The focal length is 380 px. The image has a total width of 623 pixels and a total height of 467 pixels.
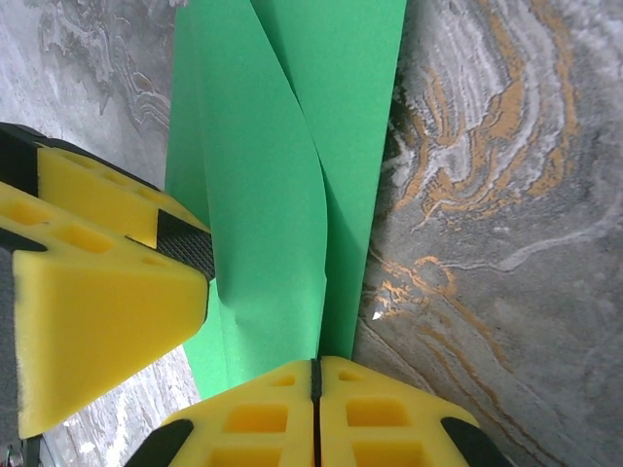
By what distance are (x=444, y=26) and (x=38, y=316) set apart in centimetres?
9.0

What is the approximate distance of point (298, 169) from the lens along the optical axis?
92mm

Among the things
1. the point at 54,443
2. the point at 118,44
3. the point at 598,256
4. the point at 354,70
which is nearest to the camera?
the point at 598,256

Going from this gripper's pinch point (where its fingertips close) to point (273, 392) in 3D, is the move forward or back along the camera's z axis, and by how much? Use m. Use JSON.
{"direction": "back", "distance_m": 0.021}

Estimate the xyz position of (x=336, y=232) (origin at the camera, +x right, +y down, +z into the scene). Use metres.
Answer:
(0.005, 0.000, 0.089)

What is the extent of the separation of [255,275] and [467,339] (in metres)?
0.055

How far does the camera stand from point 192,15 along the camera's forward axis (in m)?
0.110

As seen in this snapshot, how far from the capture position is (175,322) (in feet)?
0.284

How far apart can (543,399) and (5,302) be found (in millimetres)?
94

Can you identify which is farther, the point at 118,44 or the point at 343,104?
the point at 118,44

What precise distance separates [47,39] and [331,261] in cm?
23.0

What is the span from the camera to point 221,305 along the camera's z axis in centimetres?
11.3

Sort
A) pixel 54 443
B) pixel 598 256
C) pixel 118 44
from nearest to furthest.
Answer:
pixel 598 256
pixel 118 44
pixel 54 443

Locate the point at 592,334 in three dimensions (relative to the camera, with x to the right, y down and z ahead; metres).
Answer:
(0.046, 0.017, 0.062)

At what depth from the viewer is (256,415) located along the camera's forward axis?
0.071 metres

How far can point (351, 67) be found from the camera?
0.269 ft

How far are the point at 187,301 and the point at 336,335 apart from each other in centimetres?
3.6

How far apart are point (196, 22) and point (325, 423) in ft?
0.358

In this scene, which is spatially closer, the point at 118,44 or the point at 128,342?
the point at 128,342

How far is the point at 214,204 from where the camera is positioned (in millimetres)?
110

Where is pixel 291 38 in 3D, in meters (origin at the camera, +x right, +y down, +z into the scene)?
(-0.005, -0.047, 0.091)

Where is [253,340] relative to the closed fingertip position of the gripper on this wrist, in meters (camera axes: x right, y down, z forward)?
(-0.018, -0.006, 0.014)

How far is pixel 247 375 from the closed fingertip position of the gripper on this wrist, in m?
0.027

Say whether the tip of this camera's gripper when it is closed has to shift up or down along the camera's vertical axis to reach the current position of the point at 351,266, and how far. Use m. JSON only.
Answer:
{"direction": "up", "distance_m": 0.028}

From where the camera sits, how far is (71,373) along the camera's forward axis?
2.74 inches

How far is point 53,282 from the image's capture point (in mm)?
63
